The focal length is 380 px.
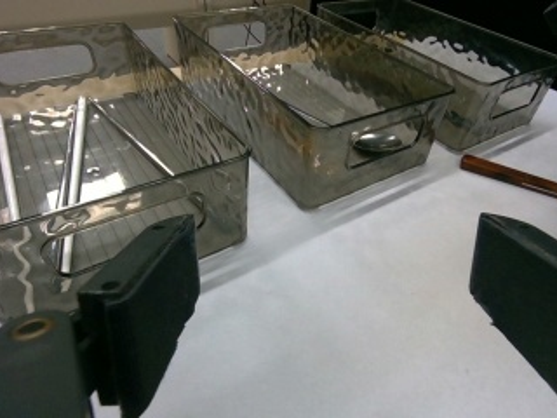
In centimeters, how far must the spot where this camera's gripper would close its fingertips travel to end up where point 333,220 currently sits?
18.8

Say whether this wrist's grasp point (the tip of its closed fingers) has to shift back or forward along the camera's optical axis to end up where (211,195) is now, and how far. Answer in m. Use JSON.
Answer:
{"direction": "forward", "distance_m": 0.118}

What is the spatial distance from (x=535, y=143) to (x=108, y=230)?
437mm

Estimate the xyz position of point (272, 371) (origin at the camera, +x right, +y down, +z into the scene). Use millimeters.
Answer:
(-3, 90, 209)

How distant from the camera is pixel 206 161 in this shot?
11.85 inches

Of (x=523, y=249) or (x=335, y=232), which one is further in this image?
(x=335, y=232)

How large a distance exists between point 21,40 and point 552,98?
0.62m

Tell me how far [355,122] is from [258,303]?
0.14 metres

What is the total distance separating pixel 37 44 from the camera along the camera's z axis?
357mm

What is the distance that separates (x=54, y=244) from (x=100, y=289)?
22.8 centimetres

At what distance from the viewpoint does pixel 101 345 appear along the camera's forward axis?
0.222 feet

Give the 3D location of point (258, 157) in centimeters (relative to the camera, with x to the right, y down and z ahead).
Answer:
(-1.7, -4.6, 34.0)

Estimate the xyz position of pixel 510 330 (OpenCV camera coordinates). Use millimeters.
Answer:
(53, 28, 82)

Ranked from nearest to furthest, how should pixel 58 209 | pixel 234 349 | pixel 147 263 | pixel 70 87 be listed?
pixel 147 263 → pixel 58 209 → pixel 234 349 → pixel 70 87

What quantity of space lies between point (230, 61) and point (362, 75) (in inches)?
5.98

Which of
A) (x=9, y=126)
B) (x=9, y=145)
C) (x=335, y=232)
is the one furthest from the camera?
(x=9, y=126)

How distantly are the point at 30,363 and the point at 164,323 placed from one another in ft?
0.09

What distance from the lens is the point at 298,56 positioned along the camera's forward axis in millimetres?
492

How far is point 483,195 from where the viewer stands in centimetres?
33.0

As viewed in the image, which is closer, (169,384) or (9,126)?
(169,384)

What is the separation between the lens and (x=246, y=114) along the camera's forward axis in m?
0.33

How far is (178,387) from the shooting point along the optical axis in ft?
0.66

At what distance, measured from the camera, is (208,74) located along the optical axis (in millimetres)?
378

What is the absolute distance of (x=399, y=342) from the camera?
22.3cm

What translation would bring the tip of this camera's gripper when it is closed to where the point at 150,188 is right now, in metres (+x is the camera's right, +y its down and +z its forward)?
(-0.084, -0.018, 0.090)

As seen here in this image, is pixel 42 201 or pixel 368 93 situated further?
pixel 368 93

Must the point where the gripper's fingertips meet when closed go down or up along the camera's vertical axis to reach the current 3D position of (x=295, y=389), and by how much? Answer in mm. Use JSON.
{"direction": "down", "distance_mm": 89}
